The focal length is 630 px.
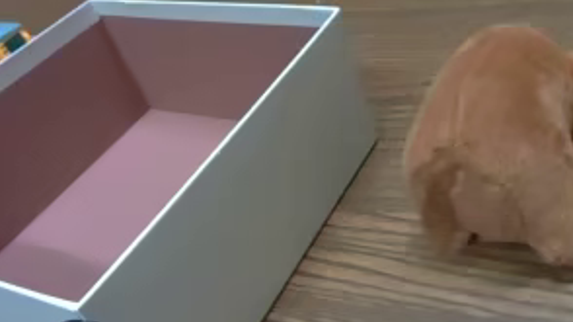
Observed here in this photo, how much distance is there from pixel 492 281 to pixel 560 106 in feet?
0.284

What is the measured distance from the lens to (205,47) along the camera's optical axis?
0.382 m

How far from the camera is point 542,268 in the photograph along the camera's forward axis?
27.8cm

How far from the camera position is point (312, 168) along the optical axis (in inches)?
12.28

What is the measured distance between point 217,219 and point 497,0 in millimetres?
314

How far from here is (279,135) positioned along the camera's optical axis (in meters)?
0.284

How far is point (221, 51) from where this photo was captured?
14.88 inches

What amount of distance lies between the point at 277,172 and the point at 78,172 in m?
0.187

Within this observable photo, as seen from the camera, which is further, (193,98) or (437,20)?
(437,20)

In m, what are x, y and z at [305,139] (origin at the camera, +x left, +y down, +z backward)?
(-0.010, -0.010, -0.302)

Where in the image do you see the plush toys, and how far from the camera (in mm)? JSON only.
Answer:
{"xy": [509, 164], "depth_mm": 244}

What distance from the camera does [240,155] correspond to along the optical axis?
26.2cm

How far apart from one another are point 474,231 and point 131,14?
24.4 centimetres

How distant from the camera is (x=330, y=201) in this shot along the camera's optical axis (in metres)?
0.340

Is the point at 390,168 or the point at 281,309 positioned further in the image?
the point at 390,168

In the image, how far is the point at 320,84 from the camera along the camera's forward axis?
1.014 feet

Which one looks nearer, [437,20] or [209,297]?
[209,297]

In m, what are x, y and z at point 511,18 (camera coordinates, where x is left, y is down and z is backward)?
(-0.165, -0.104, -0.440)
